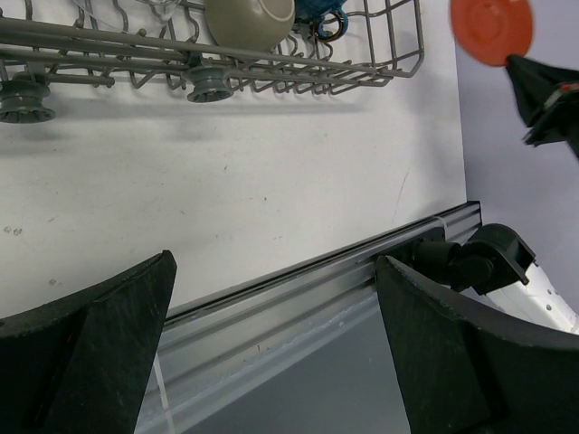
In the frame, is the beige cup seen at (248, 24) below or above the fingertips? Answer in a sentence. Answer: In the frame, the beige cup seen at (248, 24) is above the fingertips.
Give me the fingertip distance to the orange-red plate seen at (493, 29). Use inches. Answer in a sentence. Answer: The distance from the fingertips to the orange-red plate seen at (493, 29) is 16.7 in.
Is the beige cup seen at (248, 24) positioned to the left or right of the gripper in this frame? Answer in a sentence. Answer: With respect to the fingers, the beige cup seen at (248, 24) is located on the left.
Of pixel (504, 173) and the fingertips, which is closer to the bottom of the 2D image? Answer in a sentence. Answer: The fingertips are nearer the bottom of the 2D image than pixel (504, 173).
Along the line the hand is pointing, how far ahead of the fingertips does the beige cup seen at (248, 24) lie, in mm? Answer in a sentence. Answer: Moving straight along its axis, the tool tip reaches the level of the beige cup seen at (248, 24) after 216 mm.
